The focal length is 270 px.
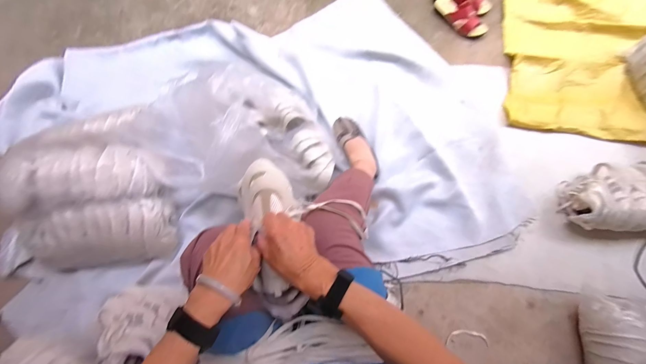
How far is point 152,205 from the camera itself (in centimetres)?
78.2

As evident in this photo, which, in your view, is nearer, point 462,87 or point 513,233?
point 513,233

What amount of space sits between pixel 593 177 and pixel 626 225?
155 mm

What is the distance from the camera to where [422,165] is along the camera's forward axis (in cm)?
89.3

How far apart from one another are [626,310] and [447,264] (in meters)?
0.41

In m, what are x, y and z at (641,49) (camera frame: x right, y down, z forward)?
(1.160, -0.483, 0.993)

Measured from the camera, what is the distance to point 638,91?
0.99 m

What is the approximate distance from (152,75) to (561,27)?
1.65 m

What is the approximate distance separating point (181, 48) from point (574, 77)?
4.915ft

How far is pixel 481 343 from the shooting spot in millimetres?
771

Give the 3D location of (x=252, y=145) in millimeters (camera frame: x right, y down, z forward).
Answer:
(-178, -93, 685)

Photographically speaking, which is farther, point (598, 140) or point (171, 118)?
point (598, 140)

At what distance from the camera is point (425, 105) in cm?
95.1

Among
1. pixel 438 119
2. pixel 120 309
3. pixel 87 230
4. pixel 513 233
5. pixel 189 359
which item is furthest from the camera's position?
pixel 438 119

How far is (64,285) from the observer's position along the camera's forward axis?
2.705 ft

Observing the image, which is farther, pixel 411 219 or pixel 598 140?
pixel 598 140

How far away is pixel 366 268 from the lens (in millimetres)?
481

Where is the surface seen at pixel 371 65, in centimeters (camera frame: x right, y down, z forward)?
(18.0, -43.3, 101.2)

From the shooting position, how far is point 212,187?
2.485 feet

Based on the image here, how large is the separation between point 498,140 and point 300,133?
68.0 centimetres

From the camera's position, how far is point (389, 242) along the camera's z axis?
0.83 m

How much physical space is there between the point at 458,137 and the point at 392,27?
495 millimetres

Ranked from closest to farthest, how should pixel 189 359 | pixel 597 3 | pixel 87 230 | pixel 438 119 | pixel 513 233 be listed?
pixel 189 359 → pixel 87 230 → pixel 513 233 → pixel 438 119 → pixel 597 3
